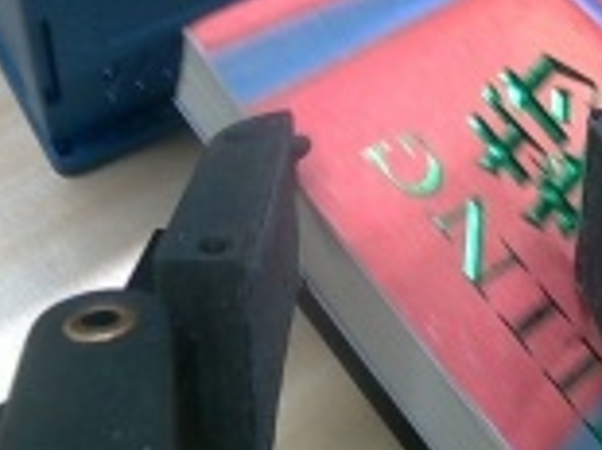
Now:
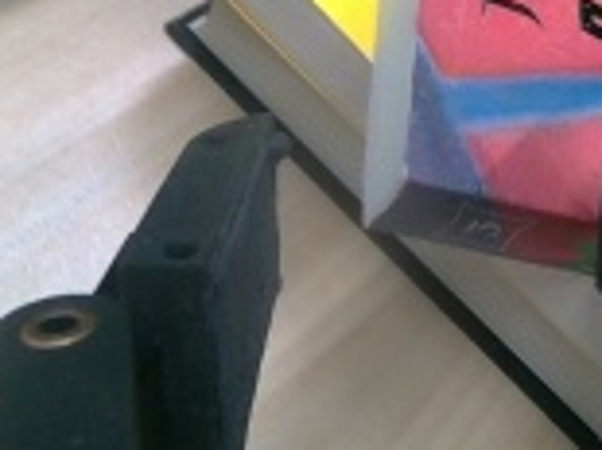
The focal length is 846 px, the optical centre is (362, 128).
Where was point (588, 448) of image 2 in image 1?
out of view
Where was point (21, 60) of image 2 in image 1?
hidden
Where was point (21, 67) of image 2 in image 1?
hidden
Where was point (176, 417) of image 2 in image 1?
on the gripper
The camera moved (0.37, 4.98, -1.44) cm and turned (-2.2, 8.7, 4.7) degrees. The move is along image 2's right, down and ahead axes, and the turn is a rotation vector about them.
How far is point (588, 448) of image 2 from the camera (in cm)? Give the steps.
Same point in image 1: out of view, so can't triangulate
Depth by eye ≈ 16.7 cm
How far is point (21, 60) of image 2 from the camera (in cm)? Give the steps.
Same point in image 1: hidden, so can't triangulate
Depth by eye ≈ 17.4 cm
